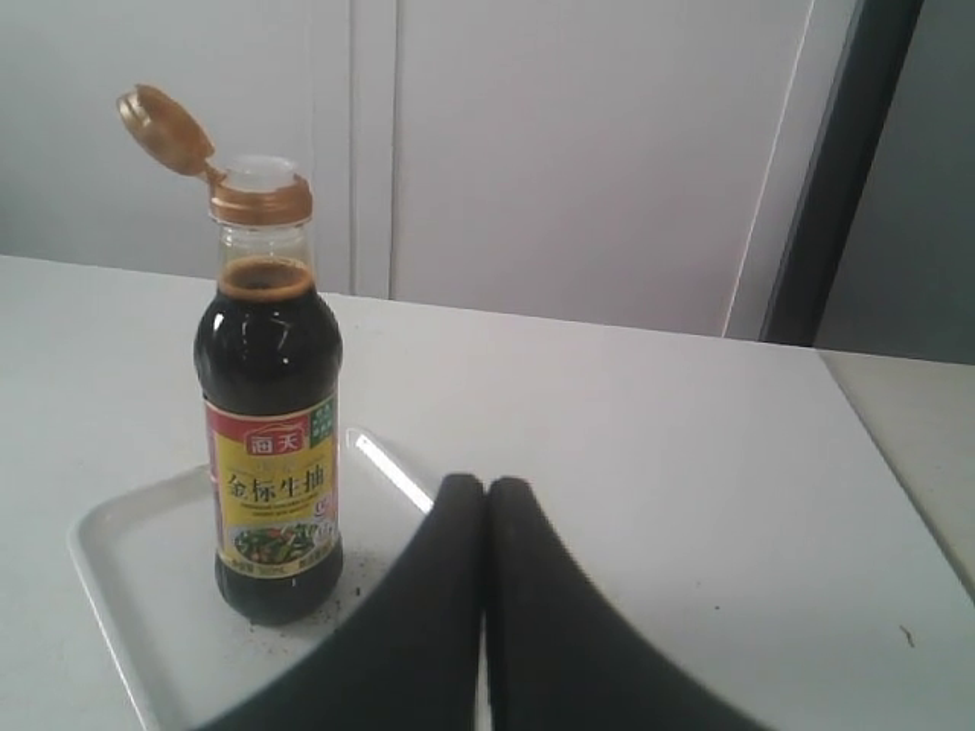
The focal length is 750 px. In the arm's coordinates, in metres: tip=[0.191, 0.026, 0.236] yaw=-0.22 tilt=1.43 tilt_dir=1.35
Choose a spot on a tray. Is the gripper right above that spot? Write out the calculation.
Tray: pixel (137, 609)
Where the gripper would land: below the picture
Gap right in the picture ≈ -0.177 m
Gap up in the picture ≈ 0.194 m
Picture right, in the arm's axes = (cos(yaw), sin(yaw)) = (cos(-0.22), sin(-0.22)) = (0.976, -0.218)
Picture up, in the arm's axes = (-sin(yaw), cos(yaw)) = (0.218, 0.976)
Move = gap right · picture right + gap up · picture up = -0.177 · (0.976, -0.218) + 0.194 · (0.218, 0.976) = (-0.130, 0.228) m
New position = tip + move = (0.191, 0.026) + (-0.130, 0.228) = (0.061, 0.254) m
Length of the move = √((-0.130)² + 0.228²) = 0.262 m
Lined up (within 0.02 m)? 0.262 ≥ 0.02, so no
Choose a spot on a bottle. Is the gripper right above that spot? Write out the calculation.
Bottle: pixel (271, 456)
Where the gripper would land: below the picture
Gap right in the picture ≈ -0.094 m
Gap up in the picture ≈ 0.189 m
Picture right, in the arm's axes = (cos(yaw), sin(yaw)) = (cos(-0.22), sin(-0.22)) = (0.976, -0.218)
Picture up, in the arm's axes = (-sin(yaw), cos(yaw)) = (0.218, 0.976)
Move = gap right · picture right + gap up · picture up = -0.094 · (0.976, -0.218) + 0.189 · (0.218, 0.976) = (-0.051, 0.205) m
New position = tip + move = (0.191, 0.026) + (-0.051, 0.205) = (0.140, 0.231) m
Length of the move = √((-0.051)² + 0.205²) = 0.211 m
Lined up (within 0.02 m)? 0.211 ≥ 0.02, so no
